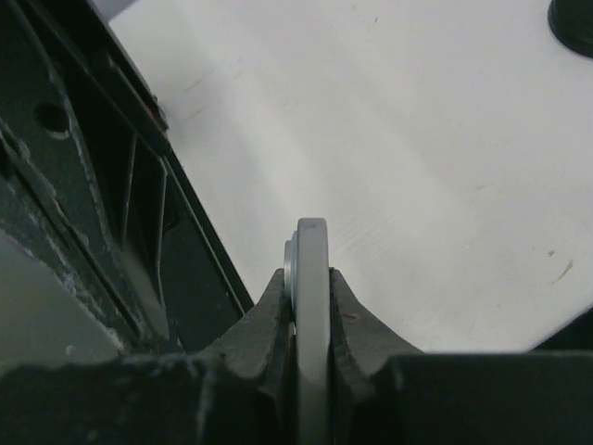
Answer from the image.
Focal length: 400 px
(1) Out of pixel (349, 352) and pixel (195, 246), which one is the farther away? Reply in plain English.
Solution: Pixel (195, 246) lies farther out.
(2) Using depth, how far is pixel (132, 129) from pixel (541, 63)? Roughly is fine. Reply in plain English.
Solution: ~38 centimeters
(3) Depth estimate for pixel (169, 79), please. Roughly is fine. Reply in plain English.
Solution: 51 centimeters, roughly.
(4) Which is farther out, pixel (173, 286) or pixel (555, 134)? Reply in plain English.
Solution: Looks like pixel (173, 286).
